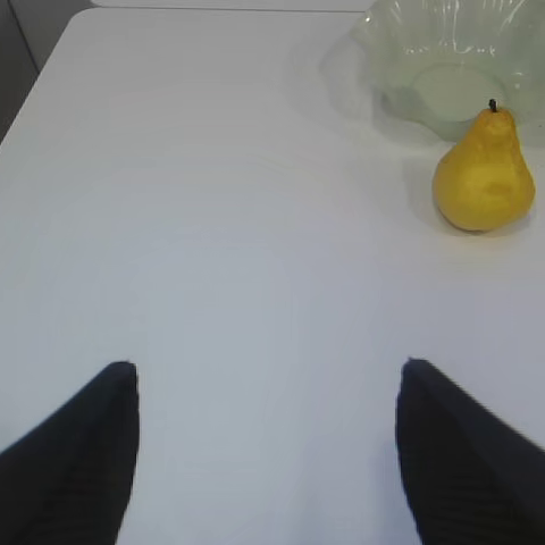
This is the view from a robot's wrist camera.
Is the pear more than 7 inches wide, edge to edge? Nope.
